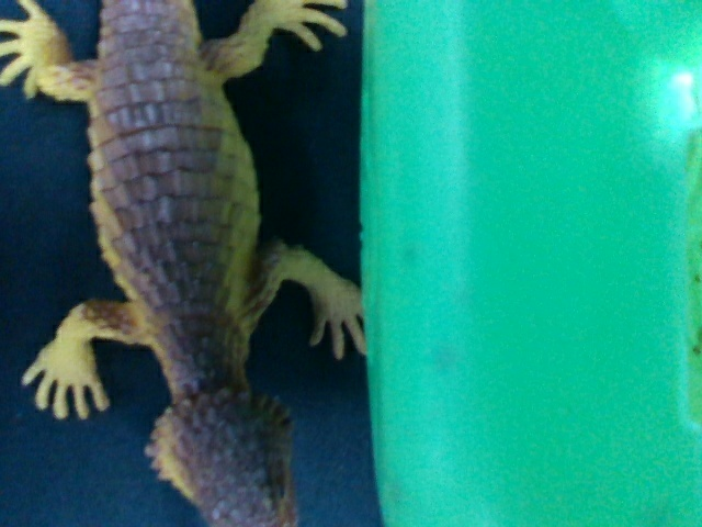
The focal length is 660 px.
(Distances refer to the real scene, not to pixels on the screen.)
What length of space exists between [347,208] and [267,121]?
0.034 meters

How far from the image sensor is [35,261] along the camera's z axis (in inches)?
7.71

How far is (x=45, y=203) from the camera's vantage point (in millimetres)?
196

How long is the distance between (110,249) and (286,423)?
61mm

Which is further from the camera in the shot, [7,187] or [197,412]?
[7,187]

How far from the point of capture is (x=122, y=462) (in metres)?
0.196

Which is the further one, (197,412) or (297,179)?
(297,179)

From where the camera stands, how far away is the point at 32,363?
19.6 cm

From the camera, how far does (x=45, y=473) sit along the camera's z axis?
0.197 metres

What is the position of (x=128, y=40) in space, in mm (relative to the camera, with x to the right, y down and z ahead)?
(-56, -56, 167)

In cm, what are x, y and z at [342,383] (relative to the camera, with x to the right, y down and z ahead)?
(-0.3, 3.5, 19.5)

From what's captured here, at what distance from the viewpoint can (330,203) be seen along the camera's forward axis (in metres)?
0.194

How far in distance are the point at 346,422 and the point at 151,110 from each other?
0.101 m

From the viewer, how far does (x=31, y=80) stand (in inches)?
7.55

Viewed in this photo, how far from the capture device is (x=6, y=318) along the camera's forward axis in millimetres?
196

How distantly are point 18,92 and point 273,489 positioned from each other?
0.135 meters

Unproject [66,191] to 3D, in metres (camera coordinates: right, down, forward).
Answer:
(-0.083, -0.021, 0.195)

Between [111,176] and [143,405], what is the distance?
0.232 feet

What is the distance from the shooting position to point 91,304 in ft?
0.576
